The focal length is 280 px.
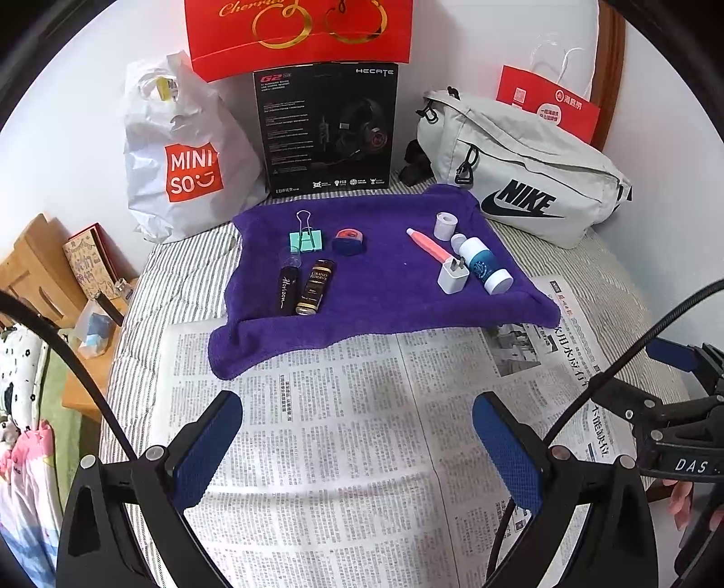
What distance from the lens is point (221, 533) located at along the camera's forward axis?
0.525 feet

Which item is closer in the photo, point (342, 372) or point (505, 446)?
point (505, 446)

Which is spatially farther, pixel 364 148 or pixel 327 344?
pixel 364 148

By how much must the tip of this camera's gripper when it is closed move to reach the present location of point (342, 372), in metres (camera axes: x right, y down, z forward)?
(-0.014, 0.022, 0.132)

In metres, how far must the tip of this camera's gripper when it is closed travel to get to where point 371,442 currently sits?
0.118

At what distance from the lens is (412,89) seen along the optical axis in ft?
1.240

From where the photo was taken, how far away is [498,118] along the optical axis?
0.304 m

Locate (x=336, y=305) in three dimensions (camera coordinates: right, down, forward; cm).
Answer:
(-2.3, -1.0, 30.3)

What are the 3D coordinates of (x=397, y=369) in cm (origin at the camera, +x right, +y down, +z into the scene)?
(3.9, 5.4, 26.5)

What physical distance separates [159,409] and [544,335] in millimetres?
447

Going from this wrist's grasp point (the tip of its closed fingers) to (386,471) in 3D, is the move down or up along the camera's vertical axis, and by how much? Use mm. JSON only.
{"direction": "down", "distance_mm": 96}

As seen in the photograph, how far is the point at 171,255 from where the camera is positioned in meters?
0.368

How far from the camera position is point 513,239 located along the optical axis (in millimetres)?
391

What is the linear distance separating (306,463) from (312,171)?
16.54 inches

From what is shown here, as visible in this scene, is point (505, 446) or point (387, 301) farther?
point (387, 301)

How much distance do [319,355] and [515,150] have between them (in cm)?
41.9

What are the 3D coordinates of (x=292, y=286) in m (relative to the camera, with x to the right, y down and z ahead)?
(-0.073, -0.030, 0.304)

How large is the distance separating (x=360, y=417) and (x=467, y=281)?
20.9cm

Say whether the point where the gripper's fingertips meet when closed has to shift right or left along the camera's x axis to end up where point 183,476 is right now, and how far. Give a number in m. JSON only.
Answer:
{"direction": "left", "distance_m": 0.050}

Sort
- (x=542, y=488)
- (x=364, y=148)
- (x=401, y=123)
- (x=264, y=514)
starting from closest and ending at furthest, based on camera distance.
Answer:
1. (x=542, y=488)
2. (x=264, y=514)
3. (x=364, y=148)
4. (x=401, y=123)

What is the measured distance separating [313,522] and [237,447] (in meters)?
0.096

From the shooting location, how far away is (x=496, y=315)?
28.2 centimetres

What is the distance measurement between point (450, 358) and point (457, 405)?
5.2 cm

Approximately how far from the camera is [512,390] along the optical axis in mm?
246

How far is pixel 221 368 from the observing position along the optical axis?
242mm

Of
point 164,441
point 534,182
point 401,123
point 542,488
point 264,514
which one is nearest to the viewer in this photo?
point 542,488

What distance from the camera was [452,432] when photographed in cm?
22.4
